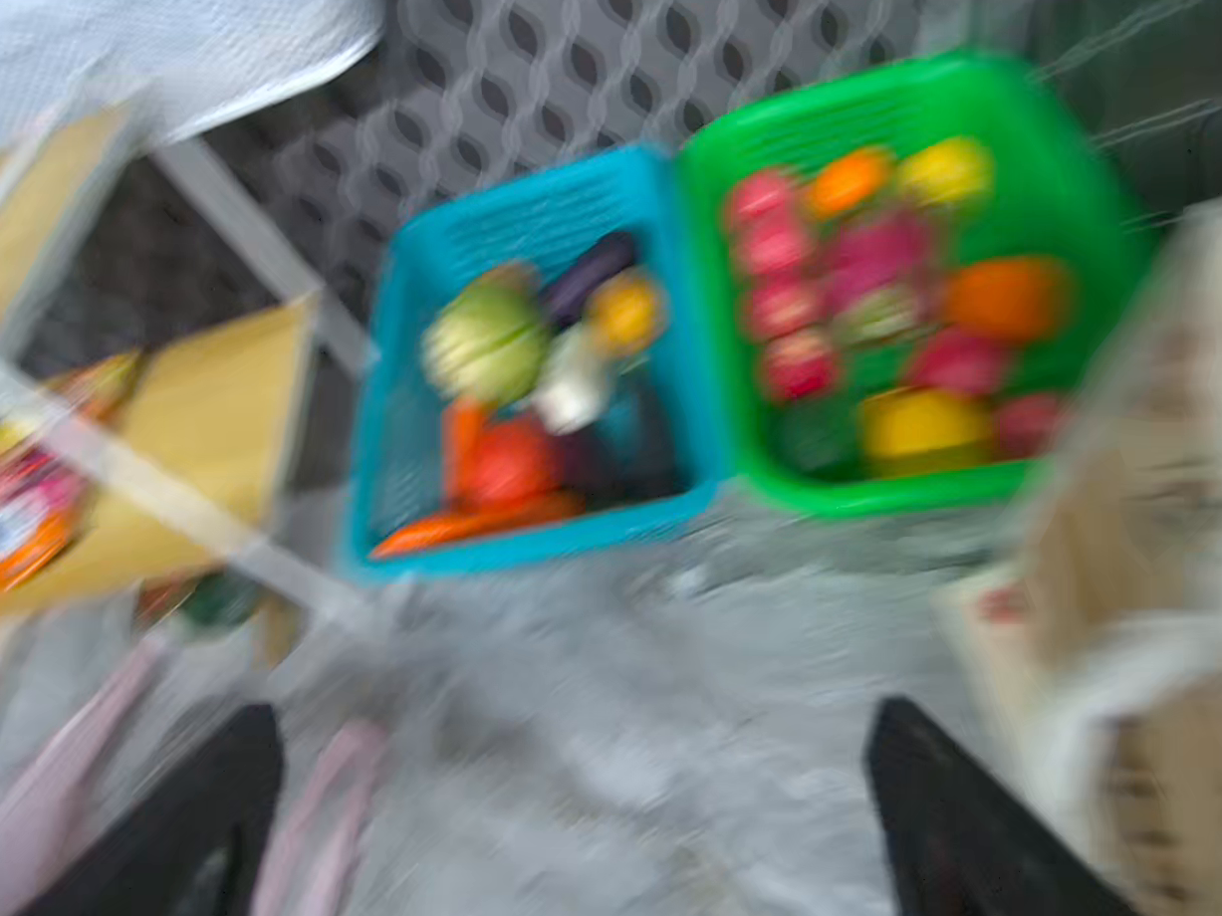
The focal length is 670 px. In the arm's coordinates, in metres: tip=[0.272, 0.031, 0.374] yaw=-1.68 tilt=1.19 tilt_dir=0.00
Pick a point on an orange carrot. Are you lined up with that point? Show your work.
Orange carrot: at (440, 529)
Going straight down, the gripper lands at: (756, 909)
Error right in the picture ≈ -0.177 m
Error up in the picture ≈ 0.200 m
Picture right, in the arm's axes = (cos(yaw), sin(yaw)) = (cos(-1.68), sin(-1.68)) = (-0.109, -0.994)
Picture up, in the arm's axes = (-sin(yaw), cos(yaw)) = (0.994, -0.109)
Move = error right · picture right + error up · picture up = -0.177 · (-0.109, -0.994) + 0.200 · (0.994, -0.109) = (0.218, 0.154) m
Target = tip + move = (0.272, 0.031) + (0.218, 0.154) = (0.490, 0.185) m
Length of the move = √(0.218² + 0.154²) = 0.267 m
Lined up (within 0.02 m)? 0.267 ≥ 0.02, so no
